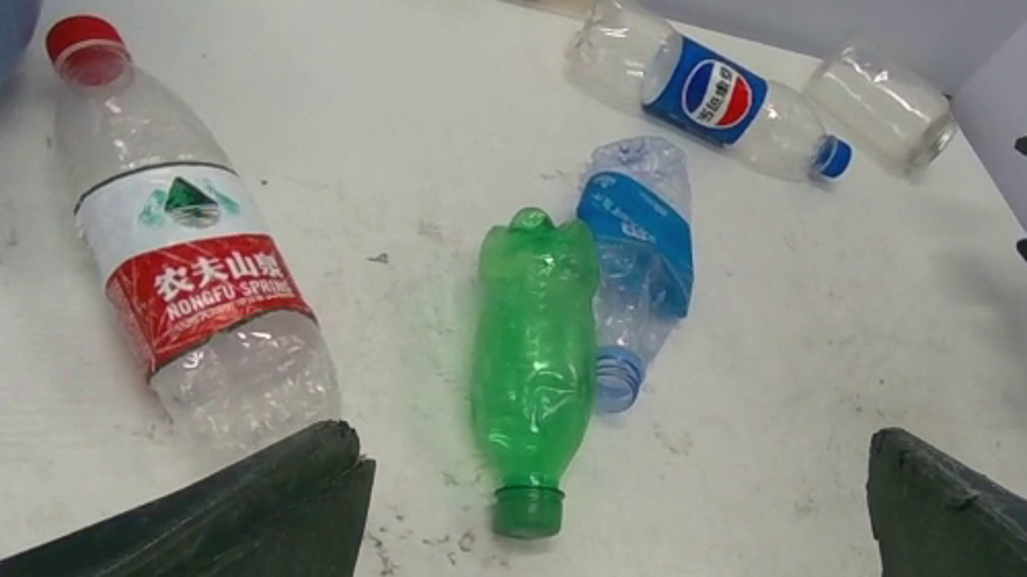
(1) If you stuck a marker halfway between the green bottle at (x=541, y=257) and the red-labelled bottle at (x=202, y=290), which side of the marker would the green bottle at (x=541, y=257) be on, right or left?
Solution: right
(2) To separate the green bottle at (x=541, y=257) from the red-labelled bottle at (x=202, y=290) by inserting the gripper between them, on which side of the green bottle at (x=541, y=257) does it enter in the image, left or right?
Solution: left
